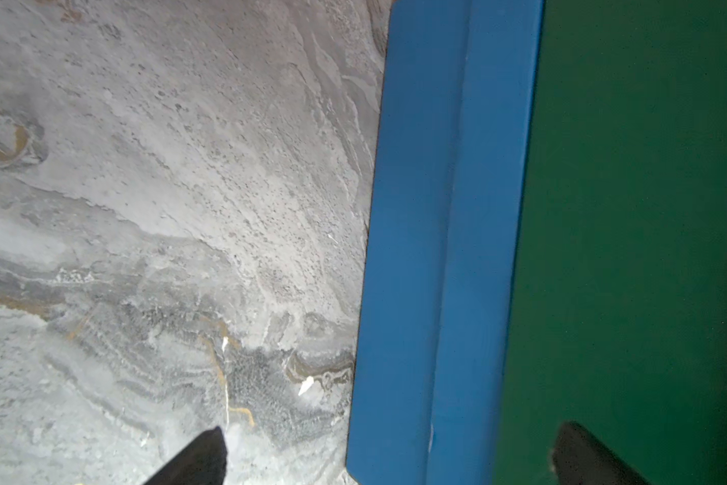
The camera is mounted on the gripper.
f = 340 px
1. Compared with the jaws, is the blue shoebox @ [439, 199] on the left or the right?
right
2. Along the gripper's pointing direction, how far is the fingertip plane from the blue shoebox @ [439, 199]?
approximately 13.0 centimeters
